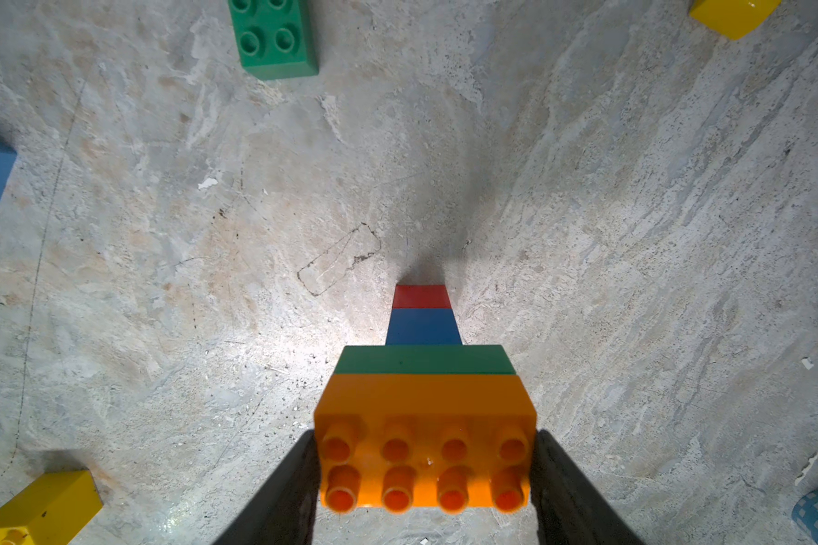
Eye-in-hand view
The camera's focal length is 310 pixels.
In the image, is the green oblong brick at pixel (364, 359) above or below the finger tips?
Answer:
Above
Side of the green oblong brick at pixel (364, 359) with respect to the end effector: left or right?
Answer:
Left
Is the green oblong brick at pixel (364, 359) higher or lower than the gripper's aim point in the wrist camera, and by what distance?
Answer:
Up: 0.6in
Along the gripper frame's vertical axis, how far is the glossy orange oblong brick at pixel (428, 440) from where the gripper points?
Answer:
Up: 0.3in
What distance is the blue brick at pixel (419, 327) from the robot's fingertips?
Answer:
2.2in
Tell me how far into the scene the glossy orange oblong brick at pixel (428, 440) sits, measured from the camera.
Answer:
3.5in
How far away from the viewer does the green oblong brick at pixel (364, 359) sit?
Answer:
4.2in
